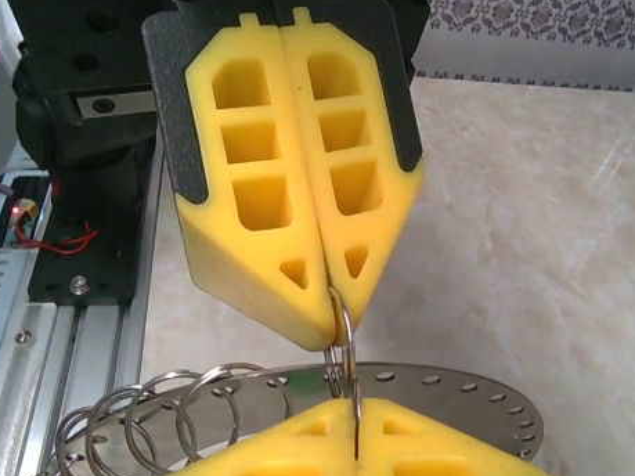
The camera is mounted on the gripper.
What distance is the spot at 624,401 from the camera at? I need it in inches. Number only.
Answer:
15.8
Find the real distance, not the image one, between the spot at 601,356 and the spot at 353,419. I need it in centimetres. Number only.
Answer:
41.9
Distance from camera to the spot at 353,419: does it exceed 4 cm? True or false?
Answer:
True.
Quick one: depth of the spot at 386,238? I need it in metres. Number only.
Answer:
0.109
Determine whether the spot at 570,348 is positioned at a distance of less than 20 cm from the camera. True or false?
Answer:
False.
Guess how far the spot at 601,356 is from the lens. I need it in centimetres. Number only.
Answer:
42.9
